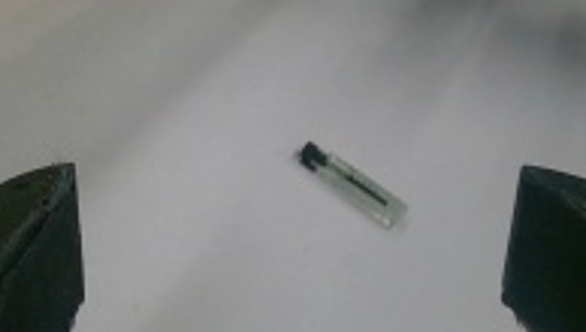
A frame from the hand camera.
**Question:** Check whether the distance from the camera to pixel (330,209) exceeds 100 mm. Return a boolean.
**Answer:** true

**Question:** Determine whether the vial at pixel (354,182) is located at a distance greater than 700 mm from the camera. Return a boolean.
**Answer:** false

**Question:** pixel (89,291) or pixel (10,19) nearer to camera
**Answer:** That would be pixel (89,291).

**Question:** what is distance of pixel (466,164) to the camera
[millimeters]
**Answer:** About 327 mm from the camera.

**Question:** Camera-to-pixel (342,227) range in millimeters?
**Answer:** About 278 mm.

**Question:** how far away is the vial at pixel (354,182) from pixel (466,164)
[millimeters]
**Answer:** About 66 mm apart.

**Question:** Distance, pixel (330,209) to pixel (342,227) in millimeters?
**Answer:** Looks like 10 mm.

